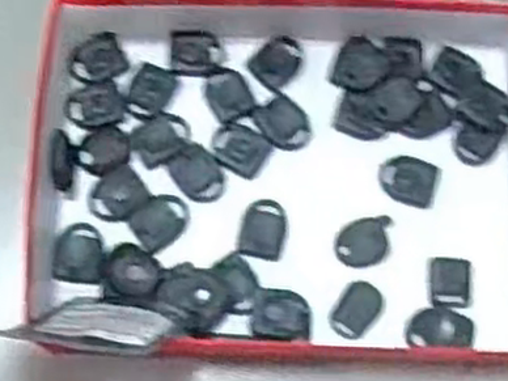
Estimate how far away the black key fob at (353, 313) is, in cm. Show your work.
Edges: (374, 286), (338, 334)
Actual span ≈ 3.9 cm
Apparent span = √((374 − 338)² + (334 − 286)²) = 60 px
Focal length ≈ 960 px
Distance from the camera = focal length × actual span / apparent span = 960 × 3.9 / 60 = 62.4 cm
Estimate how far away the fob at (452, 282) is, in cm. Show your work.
Edges: (449, 257), (449, 307)
Actual span ≈ 3.3 cm
Apparent span = 307 − 257 = 50 px
Distance from the camera = focal length × actual span / apparent span = 960 × 3.3 / 50 = 63.4 cm
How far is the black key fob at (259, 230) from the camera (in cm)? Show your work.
Edges: (261, 199), (261, 259)
Actual span ≈ 3.9 cm
Apparent span = 259 − 199 = 60 px
Distance from the camera = focal length × actual span / apparent span = 960 × 3.9 / 60 = 62.4 cm
